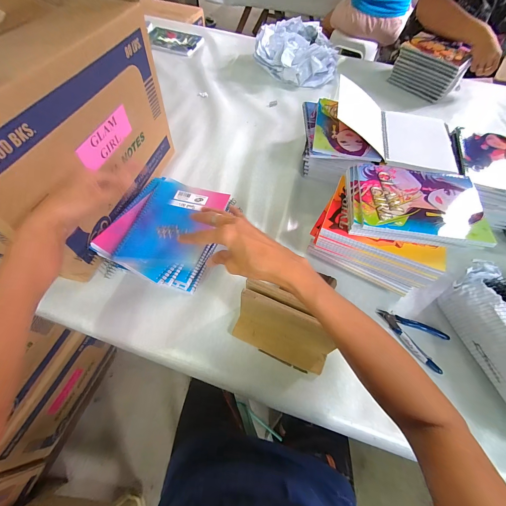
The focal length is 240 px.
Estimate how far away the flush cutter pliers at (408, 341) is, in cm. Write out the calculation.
Opposite edges: (376, 310), (442, 373)
Real size across the line of sight ≈ 16.4 cm
Apparent size = √((442 − 376)² + (373 − 310)²) = 91 px
Distance from the camera = focal length × real size ÷ apparent size = 240 × 16.4 ÷ 91 = 43.3 cm
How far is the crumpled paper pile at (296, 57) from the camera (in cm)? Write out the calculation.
Opposite edges: (253, 53), (338, 53)
Real size across the line of sight ≈ 30.5 cm
Apparent size = 338 − 253 = 85 px
Distance from the camera = focal length × real size ÷ apparent size = 240 × 30.5 ÷ 85 = 86.1 cm
